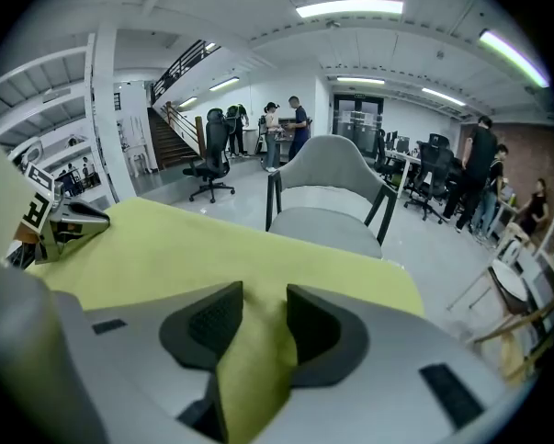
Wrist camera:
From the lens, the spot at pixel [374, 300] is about 0.103 meters away.
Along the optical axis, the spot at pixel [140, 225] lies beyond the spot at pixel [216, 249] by 0.029 meters.
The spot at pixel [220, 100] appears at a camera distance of 3.325 meters.
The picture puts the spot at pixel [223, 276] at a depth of 0.123 meters.
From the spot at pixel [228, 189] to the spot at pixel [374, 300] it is 2.259 meters.
